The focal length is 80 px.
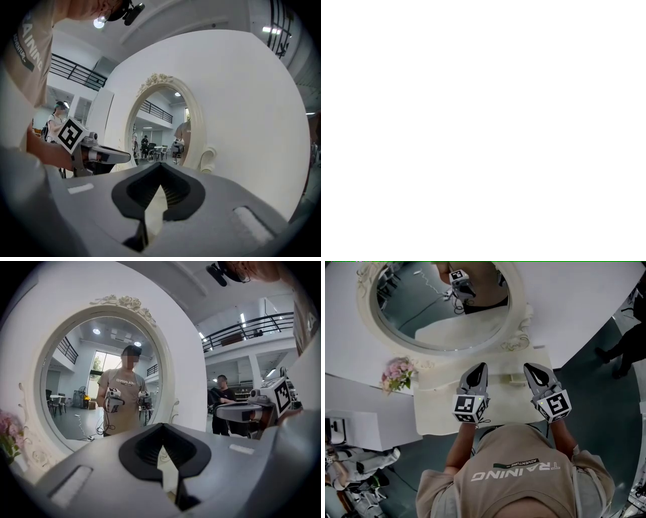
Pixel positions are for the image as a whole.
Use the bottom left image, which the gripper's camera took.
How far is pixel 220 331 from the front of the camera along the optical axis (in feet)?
6.984

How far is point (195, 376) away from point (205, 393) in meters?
0.293

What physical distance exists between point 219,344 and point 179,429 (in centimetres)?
353.3

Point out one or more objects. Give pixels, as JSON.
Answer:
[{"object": "mirror", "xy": [100, 377]}]

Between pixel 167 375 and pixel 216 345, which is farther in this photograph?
pixel 216 345

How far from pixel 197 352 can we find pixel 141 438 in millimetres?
842

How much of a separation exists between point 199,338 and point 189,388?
0.769m

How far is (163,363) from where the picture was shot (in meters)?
0.321

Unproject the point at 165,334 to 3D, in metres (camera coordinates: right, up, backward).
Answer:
(0.021, 0.294, -0.366)

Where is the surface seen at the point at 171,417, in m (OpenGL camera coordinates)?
(0.043, -0.130, -0.318)

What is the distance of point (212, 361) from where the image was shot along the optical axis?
2.378m

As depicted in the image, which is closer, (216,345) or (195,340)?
(195,340)

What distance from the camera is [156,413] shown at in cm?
29.5

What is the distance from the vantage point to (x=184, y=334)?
21.20 inches

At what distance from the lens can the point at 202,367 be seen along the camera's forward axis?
2.428 feet

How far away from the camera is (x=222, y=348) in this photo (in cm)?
196.0

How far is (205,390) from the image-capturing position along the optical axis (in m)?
0.738

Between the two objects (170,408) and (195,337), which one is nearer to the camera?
(170,408)
